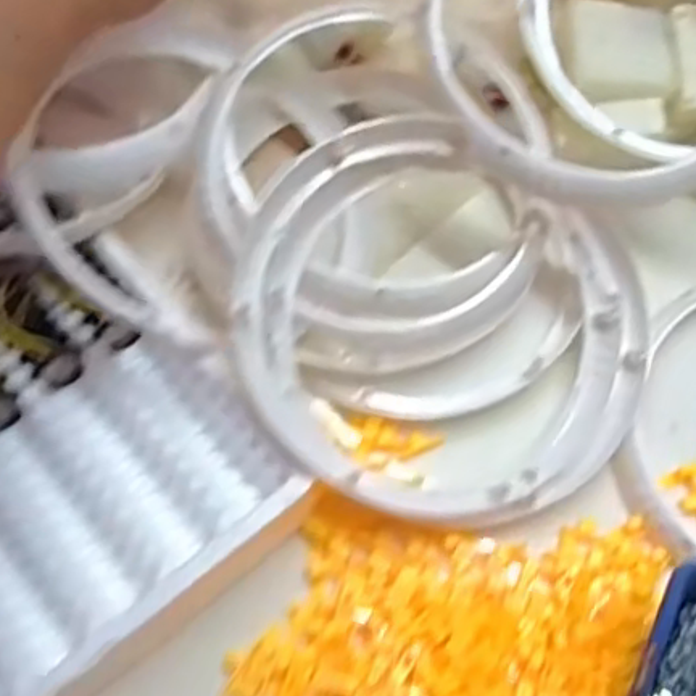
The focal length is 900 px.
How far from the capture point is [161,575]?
1.283 feet

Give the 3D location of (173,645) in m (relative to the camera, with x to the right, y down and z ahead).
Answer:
(-0.074, 0.129, 0.405)

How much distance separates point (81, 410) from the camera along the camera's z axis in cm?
44.6

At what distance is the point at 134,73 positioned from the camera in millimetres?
555

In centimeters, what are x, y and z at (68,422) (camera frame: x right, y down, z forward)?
(-12.6, 3.4, 42.8)

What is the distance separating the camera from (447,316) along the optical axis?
0.442m

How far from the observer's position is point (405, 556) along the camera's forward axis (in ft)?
1.355

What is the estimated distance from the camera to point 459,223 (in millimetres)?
500

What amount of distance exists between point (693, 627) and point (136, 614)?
225 mm

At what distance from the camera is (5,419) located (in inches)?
17.15

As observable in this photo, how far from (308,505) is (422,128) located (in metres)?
0.187

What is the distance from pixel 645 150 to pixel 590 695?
25.9 centimetres

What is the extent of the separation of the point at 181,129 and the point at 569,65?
0.677 feet

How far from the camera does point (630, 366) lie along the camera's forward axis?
42.9 centimetres

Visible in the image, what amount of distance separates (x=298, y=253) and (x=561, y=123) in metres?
0.161

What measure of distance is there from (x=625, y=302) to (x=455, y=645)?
18.2 cm

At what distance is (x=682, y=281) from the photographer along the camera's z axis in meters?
0.474

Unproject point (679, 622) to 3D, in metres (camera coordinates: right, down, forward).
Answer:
(0.134, 0.110, 0.352)
